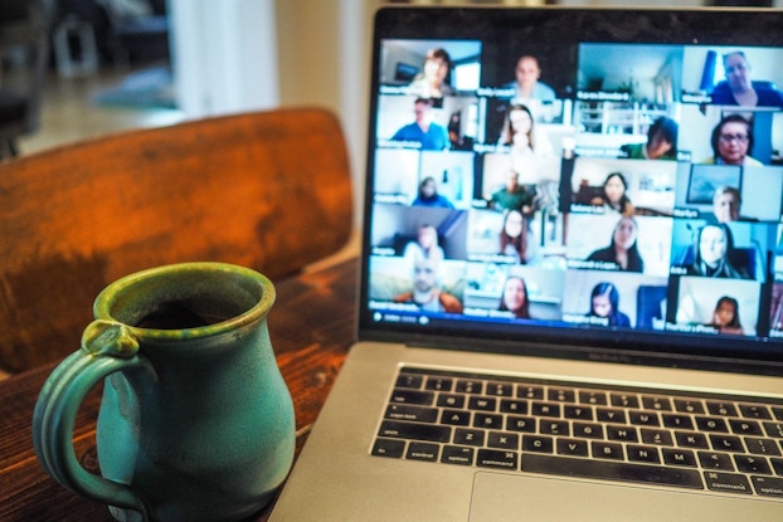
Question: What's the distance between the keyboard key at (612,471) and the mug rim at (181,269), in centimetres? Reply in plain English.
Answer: 24.8 cm or so.

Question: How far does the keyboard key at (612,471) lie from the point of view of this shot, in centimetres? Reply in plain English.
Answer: Approximately 61.9 cm.

